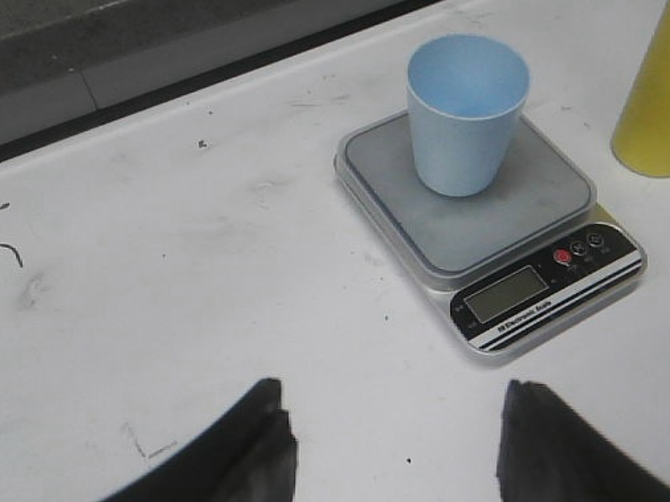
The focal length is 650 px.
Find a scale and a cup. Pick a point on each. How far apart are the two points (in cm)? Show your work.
Scale: pixel (517, 260), depth ≈ 43.5 cm
Cup: pixel (466, 78), depth ≈ 42.2 cm
Difference across the image ≈ 12.2 cm
Depth difference = 43.5 − 42.2 = 1.3 cm
Total distance = √(difference across the image² + depth difference²) = √(12.2² + 1.3²) = 12.3 cm
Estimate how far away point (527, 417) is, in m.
0.108
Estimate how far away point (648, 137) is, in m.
0.484
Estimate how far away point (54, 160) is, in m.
0.500
